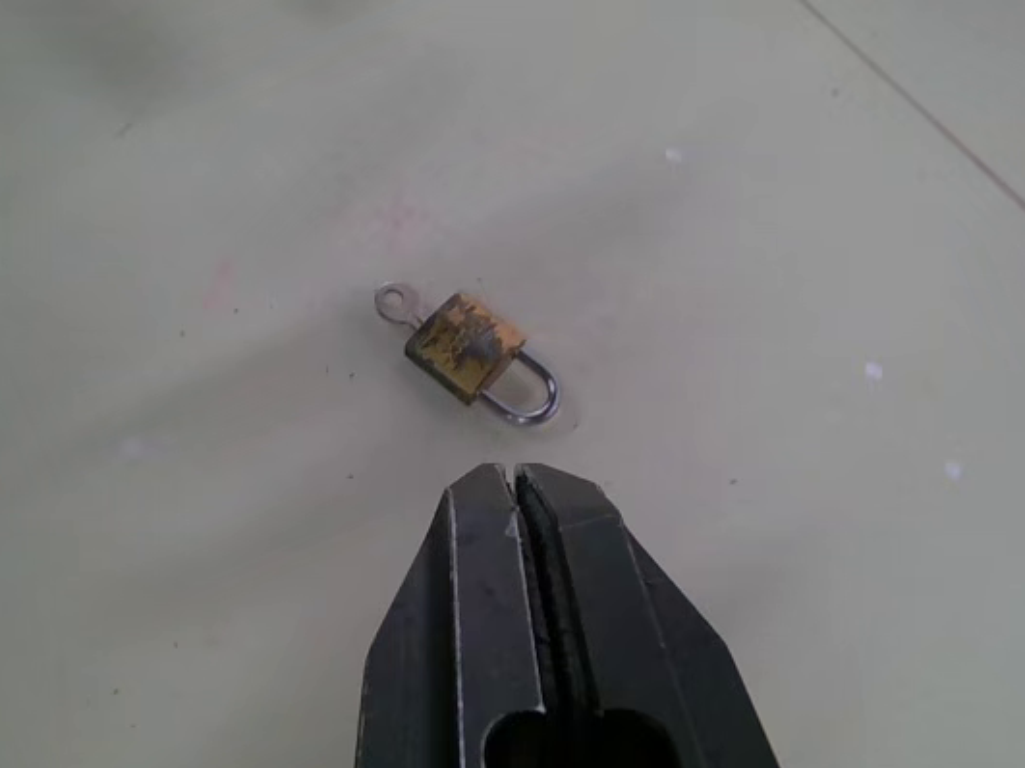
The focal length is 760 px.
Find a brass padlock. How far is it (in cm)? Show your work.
Position in the image: (464, 346)
Endpoints: (391, 284), (551, 415)
Size in the image = √((551 - 391)² + (415 - 284)²) = 207 px
True size ≈ 5.8 cm
Depth = focal length · true size / size in the image = 760 · 5.8 / 207 = 21.3 cm
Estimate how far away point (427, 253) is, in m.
0.219
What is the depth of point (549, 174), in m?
0.235
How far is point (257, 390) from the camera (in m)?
0.194
